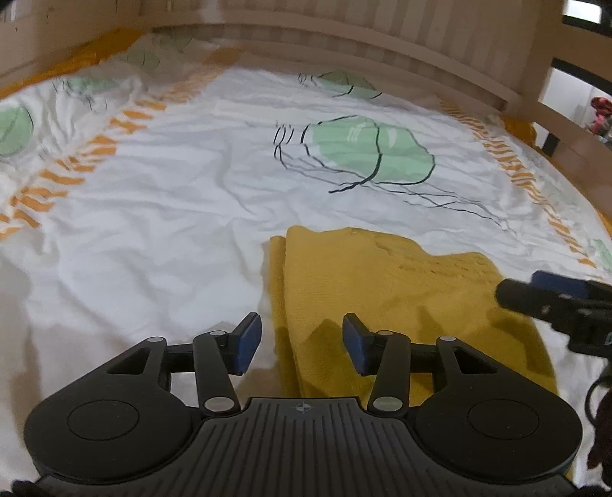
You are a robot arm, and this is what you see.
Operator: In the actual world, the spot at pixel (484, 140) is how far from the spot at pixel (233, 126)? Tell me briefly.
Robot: Approximately 26.8 inches.
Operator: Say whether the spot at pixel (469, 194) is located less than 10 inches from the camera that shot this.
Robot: no
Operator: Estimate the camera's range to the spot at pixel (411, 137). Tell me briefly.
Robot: 18.9 inches from the camera.
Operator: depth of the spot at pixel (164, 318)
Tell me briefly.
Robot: 6.2 inches or so.
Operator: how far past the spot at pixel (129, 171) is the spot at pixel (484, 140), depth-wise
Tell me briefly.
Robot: 14.7 inches behind.
